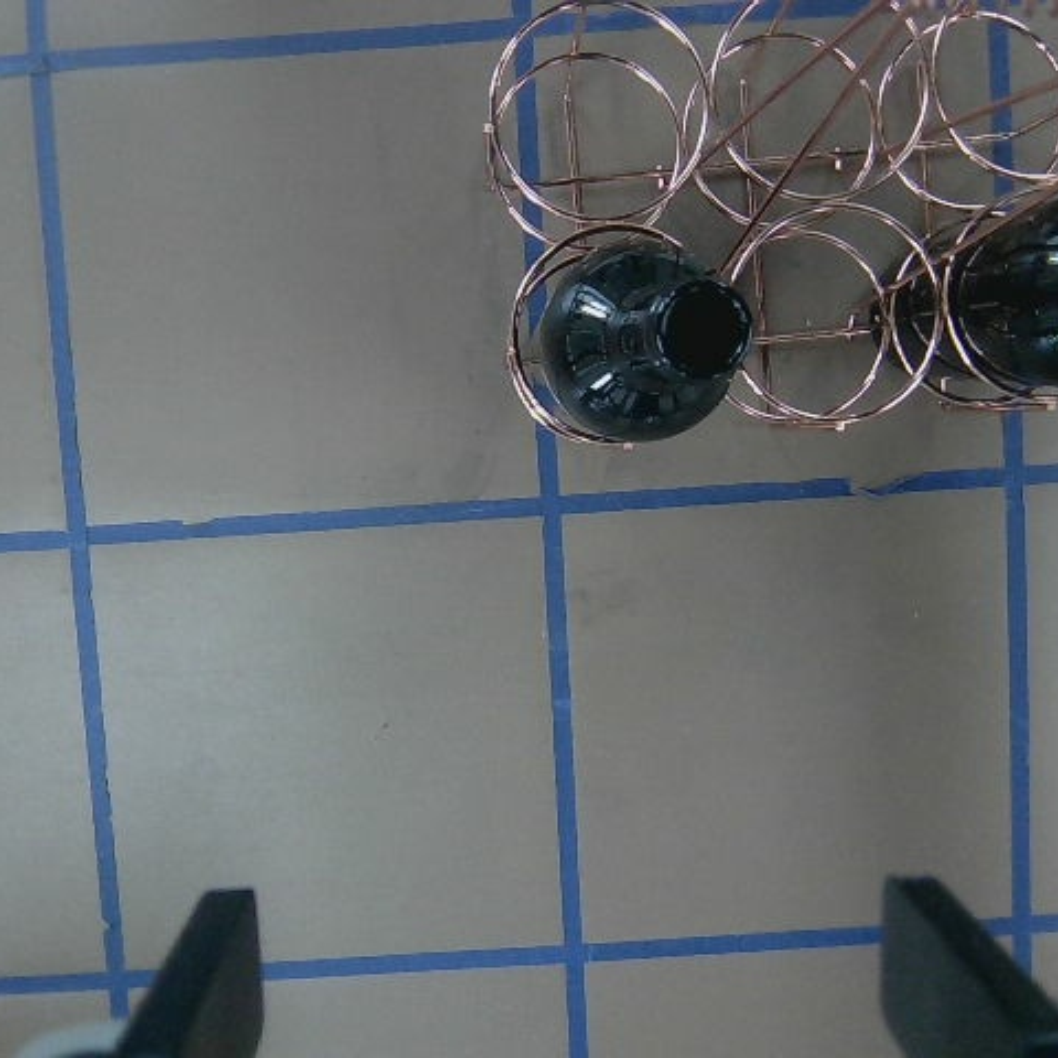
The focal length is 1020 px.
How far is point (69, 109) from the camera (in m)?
0.505
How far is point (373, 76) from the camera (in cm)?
50.3
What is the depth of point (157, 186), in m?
0.508
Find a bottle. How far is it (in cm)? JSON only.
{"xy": [642, 336], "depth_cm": 29.2}
